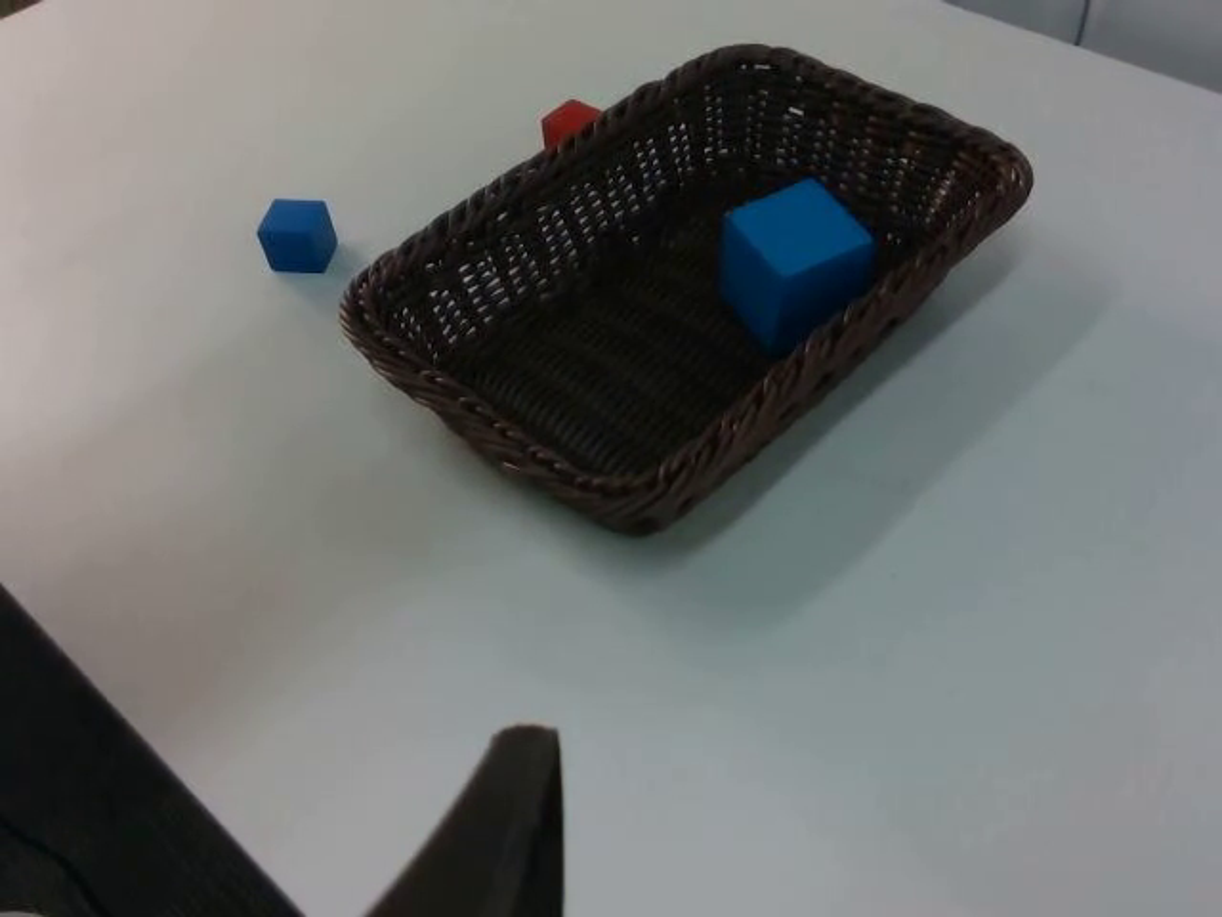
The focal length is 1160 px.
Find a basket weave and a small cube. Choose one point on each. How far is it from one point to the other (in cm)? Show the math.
Basket weave: at (554, 316), depth ≈ 57.9 cm
Small cube: at (795, 249), depth ≈ 51.7 cm
Gap in the image plane ≈ 11.1 cm
Depth gap = 57.9 − 51.7 = 6.2 cm
Total distance = √(gap in the image plane² + depth gap²) = √(11.1² + 6.2²) = 12.7 cm
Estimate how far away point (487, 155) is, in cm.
69.3
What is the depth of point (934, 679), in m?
0.442
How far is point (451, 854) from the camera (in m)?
0.087
